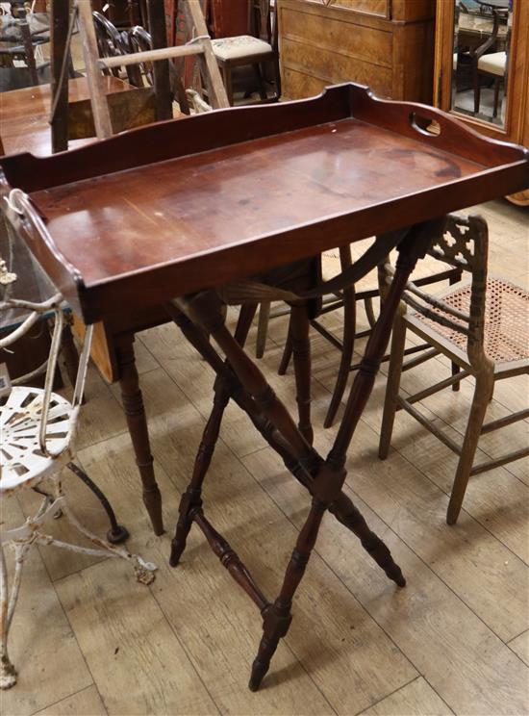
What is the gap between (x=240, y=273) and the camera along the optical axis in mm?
1081

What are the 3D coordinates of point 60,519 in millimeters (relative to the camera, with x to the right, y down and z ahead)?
(-555, 438, 1984)

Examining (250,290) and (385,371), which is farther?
(385,371)

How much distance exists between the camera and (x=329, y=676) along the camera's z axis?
154 cm

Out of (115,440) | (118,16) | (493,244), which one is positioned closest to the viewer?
(115,440)

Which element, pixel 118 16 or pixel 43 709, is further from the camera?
pixel 118 16

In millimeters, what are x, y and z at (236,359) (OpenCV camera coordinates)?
(-48, 2, 1227)

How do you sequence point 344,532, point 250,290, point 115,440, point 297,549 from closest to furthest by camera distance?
point 250,290, point 297,549, point 344,532, point 115,440

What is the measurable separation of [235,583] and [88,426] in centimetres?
80

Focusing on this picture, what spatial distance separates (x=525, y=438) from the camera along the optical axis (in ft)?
6.89

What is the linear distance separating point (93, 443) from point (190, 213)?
1.18 meters

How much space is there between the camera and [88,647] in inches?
64.5

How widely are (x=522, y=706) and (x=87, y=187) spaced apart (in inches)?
52.1

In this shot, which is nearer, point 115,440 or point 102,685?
point 102,685

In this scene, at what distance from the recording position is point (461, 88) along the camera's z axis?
335 centimetres

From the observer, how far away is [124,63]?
2029mm

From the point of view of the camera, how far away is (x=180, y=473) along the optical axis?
2.12m

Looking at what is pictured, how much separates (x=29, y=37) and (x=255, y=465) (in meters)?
3.17

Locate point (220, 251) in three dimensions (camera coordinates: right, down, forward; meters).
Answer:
(-0.06, -0.15, 1.05)

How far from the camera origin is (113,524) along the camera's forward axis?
188 centimetres

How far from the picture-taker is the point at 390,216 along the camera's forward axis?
1.17 m

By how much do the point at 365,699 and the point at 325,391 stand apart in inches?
42.0

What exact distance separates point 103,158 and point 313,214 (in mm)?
456
